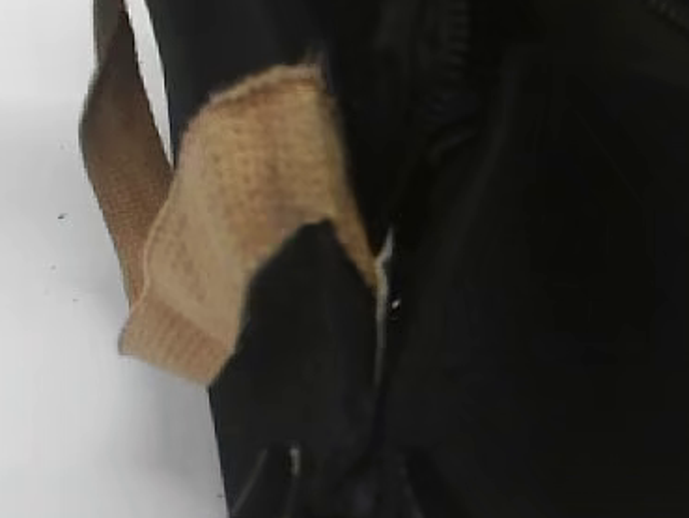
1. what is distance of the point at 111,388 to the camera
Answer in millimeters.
343
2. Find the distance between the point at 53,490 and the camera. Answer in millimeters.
324
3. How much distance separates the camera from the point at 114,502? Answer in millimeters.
320
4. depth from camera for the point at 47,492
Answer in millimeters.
324
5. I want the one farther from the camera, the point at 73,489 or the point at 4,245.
point at 4,245
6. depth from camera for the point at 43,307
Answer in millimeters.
363
